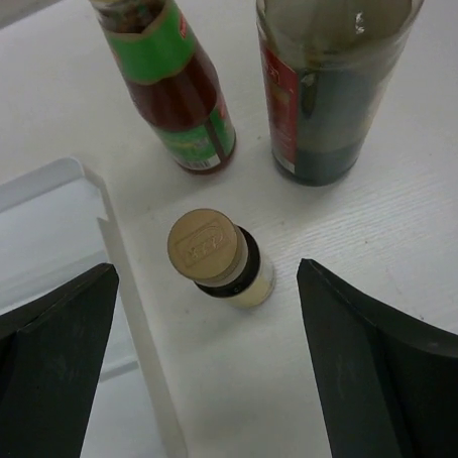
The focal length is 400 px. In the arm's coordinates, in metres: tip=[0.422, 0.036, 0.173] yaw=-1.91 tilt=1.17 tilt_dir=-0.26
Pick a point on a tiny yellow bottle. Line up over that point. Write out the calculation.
Tiny yellow bottle: at (228, 261)
Going straight down, the gripper lands at: (206, 270)
Gap right in the image ≈ 0.009 m
Gap up in the image ≈ 0.002 m
Image right, in the arm's axes = (cos(yaw), sin(yaw)) = (cos(-1.91), sin(-1.91)) = (-0.333, -0.943)
Image up, in the arm's axes = (-sin(yaw), cos(yaw)) = (0.943, -0.333)
Move = gap right * image right + gap up * image up = 0.009 * (-0.333, -0.943) + 0.002 * (0.943, -0.333) = (-0.001, -0.009) m
Target = tip + move = (0.422, 0.036) + (-0.001, -0.009) = (0.421, 0.027) m
Distance to move = sqrt((-0.001)^2 + (-0.009)^2) = 0.009 m
Already lined up (within 0.02 m)? 0.009 < 0.02, so yes
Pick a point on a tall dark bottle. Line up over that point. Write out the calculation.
Tall dark bottle: at (330, 75)
Going straight down, the gripper lands at: (206, 270)
Gap right in the image ≈ 0.052 m
Gap up in the image ≈ 0.078 m
Image right, in the arm's axes = (cos(yaw), sin(yaw)) = (cos(-1.91), sin(-1.91)) = (-0.333, -0.943)
Image up, in the arm's axes = (-sin(yaw), cos(yaw)) = (0.943, -0.333)
Move = gap right * image right + gap up * image up = 0.052 * (-0.333, -0.943) + 0.078 * (0.943, -0.333) = (0.056, -0.075) m
Target = tip + move = (0.422, 0.036) + (0.056, -0.075) = (0.478, -0.039) m
Distance to move = sqrt(0.056^2 + (-0.075)^2) = 0.094 m
Already lined up (within 0.02 m)? 0.094 >= 0.02, so no
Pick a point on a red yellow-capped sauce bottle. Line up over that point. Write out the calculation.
Red yellow-capped sauce bottle: at (176, 85)
Going straight down, the gripper lands at: (206, 270)
Gap right in the image ≈ -0.021 m
Gap up in the image ≈ 0.100 m
Image right, in the arm's axes = (cos(yaw), sin(yaw)) = (cos(-1.91), sin(-1.91)) = (-0.333, -0.943)
Image up, in the arm's axes = (-sin(yaw), cos(yaw)) = (0.943, -0.333)
Move = gap right * image right + gap up * image up = -0.021 * (-0.333, -0.943) + 0.100 * (0.943, -0.333) = (0.101, -0.013) m
Target = tip + move = (0.422, 0.036) + (0.101, -0.013) = (0.523, 0.023) m
Distance to move = sqrt(0.101^2 + (-0.013)^2) = 0.102 m
Already lined up (within 0.02 m)? 0.102 >= 0.02, so no
